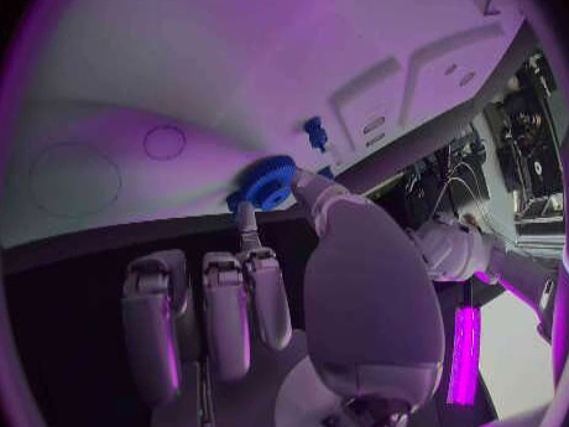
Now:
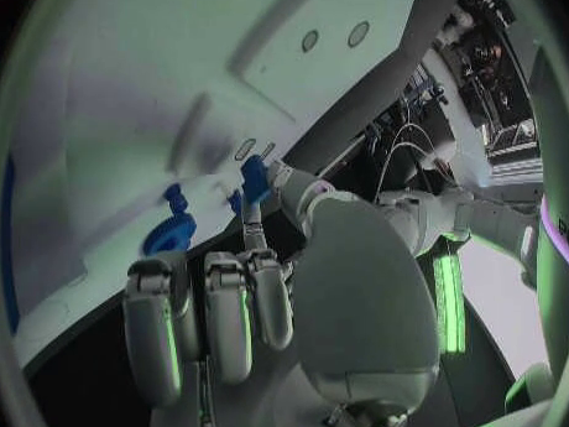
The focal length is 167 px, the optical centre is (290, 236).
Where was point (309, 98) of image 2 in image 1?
[421, 110]
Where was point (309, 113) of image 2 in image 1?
[411, 123]
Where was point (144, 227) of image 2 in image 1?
[273, 141]
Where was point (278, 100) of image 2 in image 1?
[414, 99]
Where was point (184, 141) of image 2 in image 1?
[370, 82]
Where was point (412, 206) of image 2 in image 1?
[463, 234]
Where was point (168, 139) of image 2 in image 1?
[369, 70]
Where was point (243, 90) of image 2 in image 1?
[410, 77]
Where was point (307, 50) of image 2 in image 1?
[445, 75]
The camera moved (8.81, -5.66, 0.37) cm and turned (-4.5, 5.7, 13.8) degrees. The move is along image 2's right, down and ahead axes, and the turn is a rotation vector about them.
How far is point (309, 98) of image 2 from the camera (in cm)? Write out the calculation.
Same point in image 1: (421, 110)
Lens distortion: too large to triangulate
Depth ~ 14.1 cm
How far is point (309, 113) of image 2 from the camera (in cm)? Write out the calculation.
Same point in image 1: (411, 123)
Lens distortion: too large to triangulate
Depth ~ 17.1 cm
